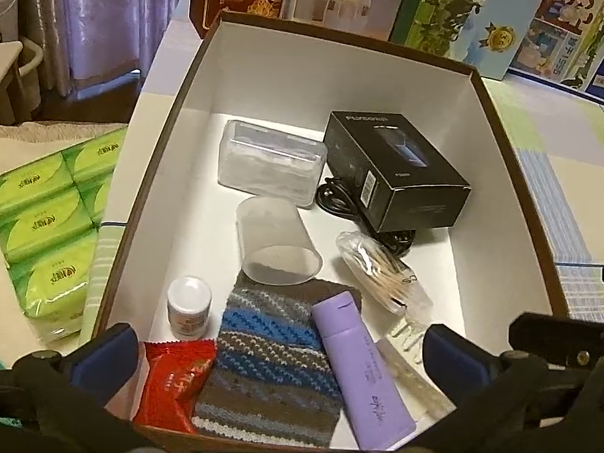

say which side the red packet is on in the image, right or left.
Left
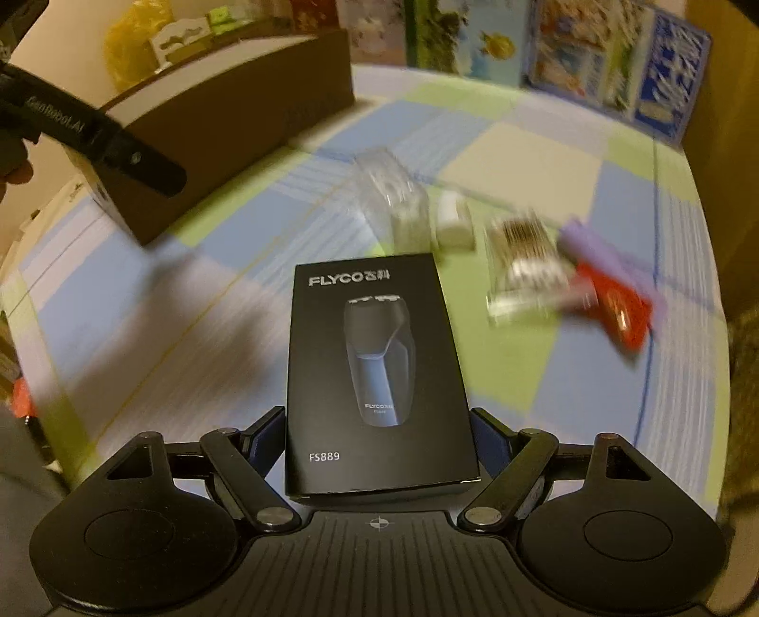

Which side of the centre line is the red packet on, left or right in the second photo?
Right
